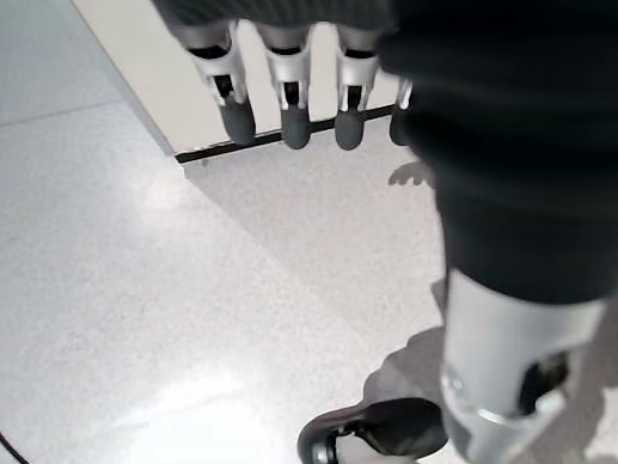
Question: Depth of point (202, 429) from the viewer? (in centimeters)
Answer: 42.1 cm

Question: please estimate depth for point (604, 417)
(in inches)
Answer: 15.9 in

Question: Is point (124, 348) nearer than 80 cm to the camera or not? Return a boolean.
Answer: true

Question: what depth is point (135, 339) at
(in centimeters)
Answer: 47.1 cm

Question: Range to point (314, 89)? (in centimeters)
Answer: 49.1 cm

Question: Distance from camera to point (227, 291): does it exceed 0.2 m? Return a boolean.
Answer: true

